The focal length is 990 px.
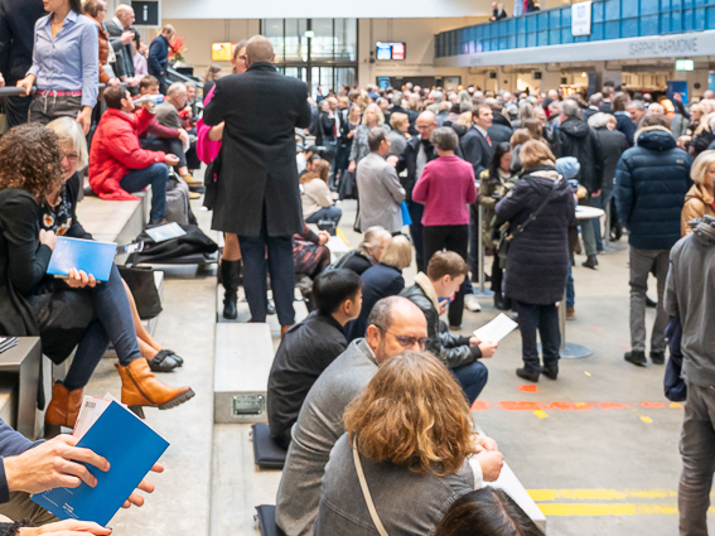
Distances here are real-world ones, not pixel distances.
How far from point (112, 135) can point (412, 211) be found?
11.8ft

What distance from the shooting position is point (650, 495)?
635cm

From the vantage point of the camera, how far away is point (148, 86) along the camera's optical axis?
449 inches

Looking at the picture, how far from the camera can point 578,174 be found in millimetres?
12876

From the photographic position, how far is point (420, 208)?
1070cm

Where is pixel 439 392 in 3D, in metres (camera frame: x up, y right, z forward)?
(-0.40, 0.26, 3.22)

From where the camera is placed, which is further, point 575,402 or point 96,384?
point 575,402

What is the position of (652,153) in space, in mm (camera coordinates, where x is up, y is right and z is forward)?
(1031, 2617, 9071)

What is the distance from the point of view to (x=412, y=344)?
449 centimetres

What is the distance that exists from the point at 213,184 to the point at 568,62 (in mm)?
24593

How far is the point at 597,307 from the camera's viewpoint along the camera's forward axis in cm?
1101

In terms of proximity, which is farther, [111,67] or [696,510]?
[111,67]

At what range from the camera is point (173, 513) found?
4.26m

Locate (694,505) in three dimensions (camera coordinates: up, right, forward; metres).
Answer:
(-1.18, 1.67, 5.18)

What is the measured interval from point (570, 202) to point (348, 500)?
5.51m

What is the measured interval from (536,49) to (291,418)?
88.8 feet

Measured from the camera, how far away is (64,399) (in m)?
4.47

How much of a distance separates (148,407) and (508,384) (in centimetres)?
386

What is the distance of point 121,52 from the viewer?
10.8m

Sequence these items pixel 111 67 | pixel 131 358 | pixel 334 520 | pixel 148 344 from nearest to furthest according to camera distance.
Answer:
1. pixel 334 520
2. pixel 131 358
3. pixel 148 344
4. pixel 111 67

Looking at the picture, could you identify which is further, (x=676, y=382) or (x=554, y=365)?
(x=554, y=365)

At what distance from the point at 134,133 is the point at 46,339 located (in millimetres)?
5254

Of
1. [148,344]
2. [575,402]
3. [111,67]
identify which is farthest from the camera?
[111,67]
